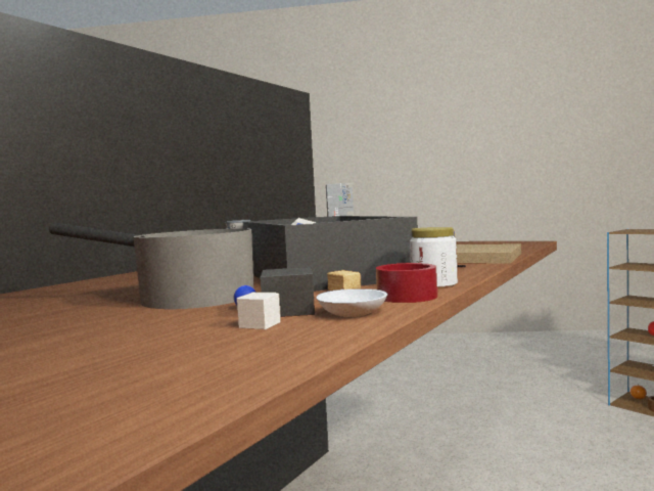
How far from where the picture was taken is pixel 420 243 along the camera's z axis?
2.854ft

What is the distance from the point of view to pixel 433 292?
785mm

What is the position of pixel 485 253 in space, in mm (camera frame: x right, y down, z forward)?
(357, 17, 1159)

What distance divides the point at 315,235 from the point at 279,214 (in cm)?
99.0

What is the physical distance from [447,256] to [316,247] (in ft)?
0.739

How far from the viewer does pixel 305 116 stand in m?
2.017

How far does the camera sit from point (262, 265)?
3.539ft

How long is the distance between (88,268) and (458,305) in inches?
35.45

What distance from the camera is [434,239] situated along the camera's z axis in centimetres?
86.2

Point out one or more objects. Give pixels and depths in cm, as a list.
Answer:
- block (343, 280): 85.6 cm
- bowl (352, 307): 67.0 cm
- jar (435, 252): 86.1 cm
- pot (182, 263): 80.8 cm

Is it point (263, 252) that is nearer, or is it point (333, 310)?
point (333, 310)

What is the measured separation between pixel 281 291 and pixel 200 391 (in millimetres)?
283

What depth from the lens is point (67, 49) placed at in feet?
3.961

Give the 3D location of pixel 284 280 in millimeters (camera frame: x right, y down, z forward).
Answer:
(-59, 49, 714)

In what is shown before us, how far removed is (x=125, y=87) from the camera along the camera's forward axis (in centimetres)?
133.7

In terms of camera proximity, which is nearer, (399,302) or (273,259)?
(399,302)

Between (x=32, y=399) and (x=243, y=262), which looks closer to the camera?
(x=32, y=399)

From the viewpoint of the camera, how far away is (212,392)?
0.439 meters
